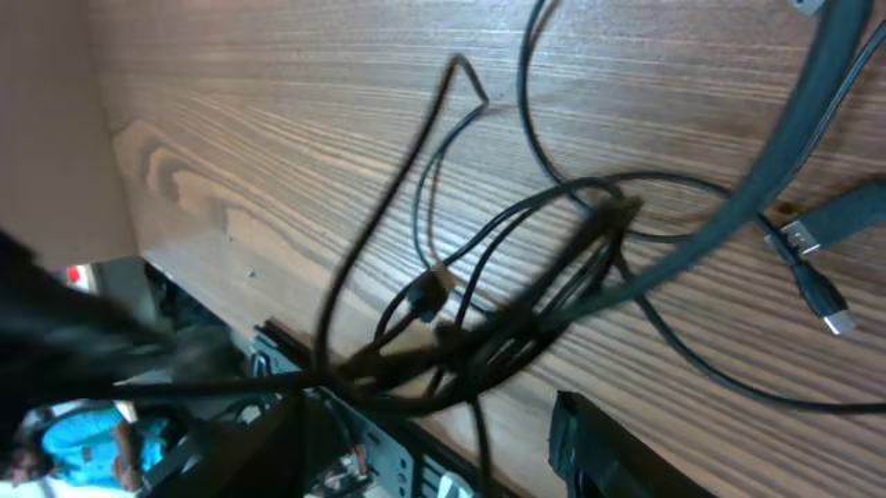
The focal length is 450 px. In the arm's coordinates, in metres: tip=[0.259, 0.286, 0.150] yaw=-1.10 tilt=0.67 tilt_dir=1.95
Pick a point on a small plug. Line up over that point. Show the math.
Small plug: pixel (825, 302)
Spot straight below the gripper: (648, 227)
Offset right in the picture ≈ 0.070 m
Offset up in the picture ≈ -0.013 m
Picture right, in the arm's axes = (cos(yaw), sin(yaw)) = (cos(-1.10), sin(-1.10)) = (0.454, -0.891)
Picture up, in the arm's axes = (-sin(yaw), cos(yaw)) = (0.891, 0.454)
Move = offset right × picture right + offset up × picture up = 0.070 × (0.454, -0.891) + (-0.013) × (0.891, 0.454) = (0.020, -0.068) m
New position = tip + move = (0.259, 0.286) + (0.020, -0.068) = (0.279, 0.218) m
Distance to move = √(0.020² + (-0.068)²) = 0.071 m
Lined up already (within 0.02 m)? 0.071 ≥ 0.02, so no
